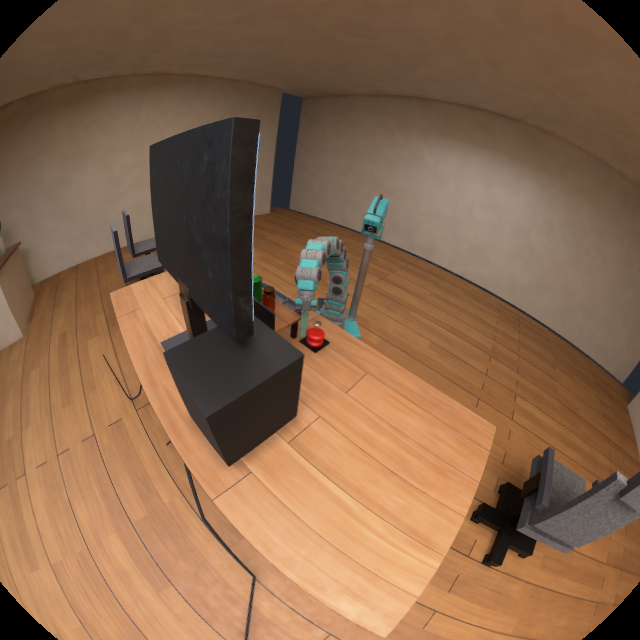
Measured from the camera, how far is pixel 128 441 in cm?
113.3

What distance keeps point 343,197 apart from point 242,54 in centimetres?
378.8

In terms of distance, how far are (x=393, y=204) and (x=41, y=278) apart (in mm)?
6879

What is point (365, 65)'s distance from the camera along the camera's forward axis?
2.28 m

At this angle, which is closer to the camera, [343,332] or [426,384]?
[426,384]

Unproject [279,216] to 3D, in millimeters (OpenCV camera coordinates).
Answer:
(-978, -2499, 5615)

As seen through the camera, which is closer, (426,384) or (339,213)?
(426,384)

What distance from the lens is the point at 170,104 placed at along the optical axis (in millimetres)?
2626

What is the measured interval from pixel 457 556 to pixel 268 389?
152.9cm

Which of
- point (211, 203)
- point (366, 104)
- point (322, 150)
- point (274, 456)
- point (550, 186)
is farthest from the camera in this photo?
point (322, 150)

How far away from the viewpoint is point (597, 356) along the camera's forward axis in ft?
8.29

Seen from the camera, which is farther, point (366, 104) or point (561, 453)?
point (366, 104)

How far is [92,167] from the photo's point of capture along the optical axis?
2268 millimetres

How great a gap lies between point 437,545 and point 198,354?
2.644 feet

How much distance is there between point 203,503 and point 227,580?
17.94 inches

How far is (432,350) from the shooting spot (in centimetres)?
229.9

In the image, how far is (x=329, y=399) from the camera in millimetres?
816

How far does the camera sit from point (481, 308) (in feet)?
10.64

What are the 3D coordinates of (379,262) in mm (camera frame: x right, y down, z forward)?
(981, -948, 3957)

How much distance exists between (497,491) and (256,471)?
1.70 metres

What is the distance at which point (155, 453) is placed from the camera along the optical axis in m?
1.14

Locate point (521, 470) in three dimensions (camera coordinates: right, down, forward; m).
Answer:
(1.566, 1.169, 1.230)

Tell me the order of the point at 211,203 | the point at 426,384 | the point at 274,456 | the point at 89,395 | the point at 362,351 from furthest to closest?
1. the point at 89,395
2. the point at 362,351
3. the point at 426,384
4. the point at 274,456
5. the point at 211,203
